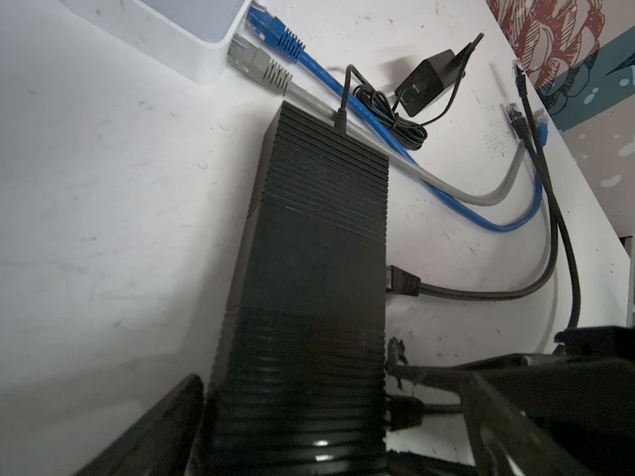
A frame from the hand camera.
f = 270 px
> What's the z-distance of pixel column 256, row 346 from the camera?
9.2cm
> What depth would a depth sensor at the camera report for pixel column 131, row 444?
6.8cm
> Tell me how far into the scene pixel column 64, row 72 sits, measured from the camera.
10.9cm
